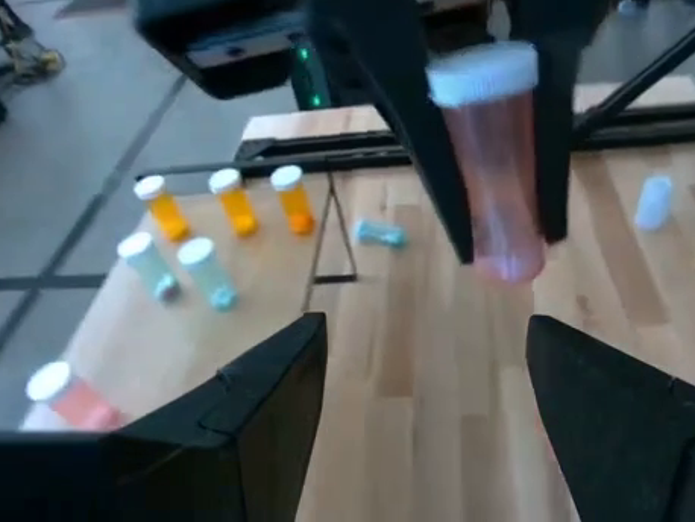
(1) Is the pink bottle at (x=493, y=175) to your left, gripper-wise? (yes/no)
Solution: no
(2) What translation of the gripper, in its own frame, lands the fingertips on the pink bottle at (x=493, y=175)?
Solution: right by 1.3 cm, up by 3.3 cm, forward by 1.6 cm
